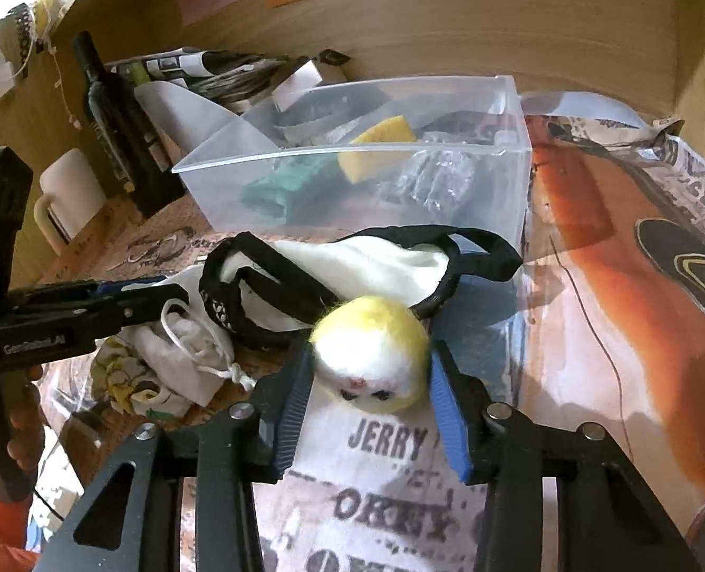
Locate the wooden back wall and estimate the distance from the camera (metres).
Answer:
[482, 27], 0.257 metres

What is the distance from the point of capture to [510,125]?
0.697 feet

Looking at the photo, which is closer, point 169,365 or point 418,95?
point 169,365

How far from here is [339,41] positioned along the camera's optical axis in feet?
1.092

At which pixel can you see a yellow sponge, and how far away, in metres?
[387,131], 0.239 metres

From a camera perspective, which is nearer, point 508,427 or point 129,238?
point 508,427

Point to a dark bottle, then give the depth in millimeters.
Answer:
(113,117), 279 millimeters

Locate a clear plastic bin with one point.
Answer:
[355,169]

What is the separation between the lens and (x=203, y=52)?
0.915 feet

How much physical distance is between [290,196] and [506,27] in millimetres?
309

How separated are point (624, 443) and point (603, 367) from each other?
3.8cm

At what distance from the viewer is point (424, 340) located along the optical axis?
115 millimetres

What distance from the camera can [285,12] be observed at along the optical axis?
31.7cm

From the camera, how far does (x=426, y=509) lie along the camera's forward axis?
95 millimetres

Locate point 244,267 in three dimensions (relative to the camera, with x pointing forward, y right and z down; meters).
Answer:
(0.155, -0.053, -0.009)

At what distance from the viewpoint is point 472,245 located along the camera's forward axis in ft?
0.476

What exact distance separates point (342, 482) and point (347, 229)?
15.4 cm

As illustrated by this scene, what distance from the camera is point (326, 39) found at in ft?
1.101

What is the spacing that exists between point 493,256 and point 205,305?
0.466ft

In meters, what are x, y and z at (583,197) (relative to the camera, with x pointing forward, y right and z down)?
(0.204, 0.183, -0.069)

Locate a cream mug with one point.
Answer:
[63, 196]

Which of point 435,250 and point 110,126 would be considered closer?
point 435,250
